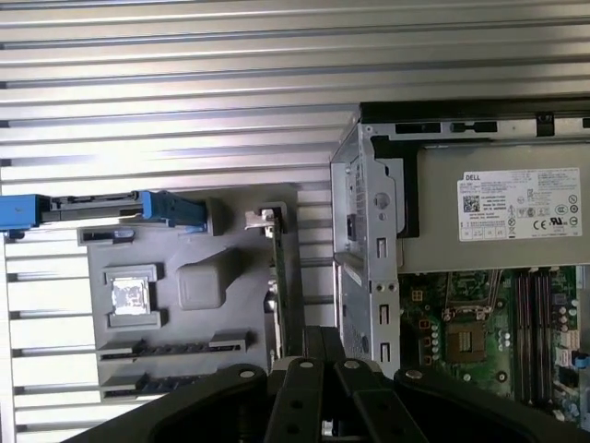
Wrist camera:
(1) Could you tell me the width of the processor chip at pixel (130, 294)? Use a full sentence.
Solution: To fit around the processor chip at pixel (130, 294), the fingers should spread 3.7 centimeters.
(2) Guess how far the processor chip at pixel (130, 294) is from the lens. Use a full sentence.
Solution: Looking through the camera, the processor chip at pixel (130, 294) is about 36.0 centimeters away.
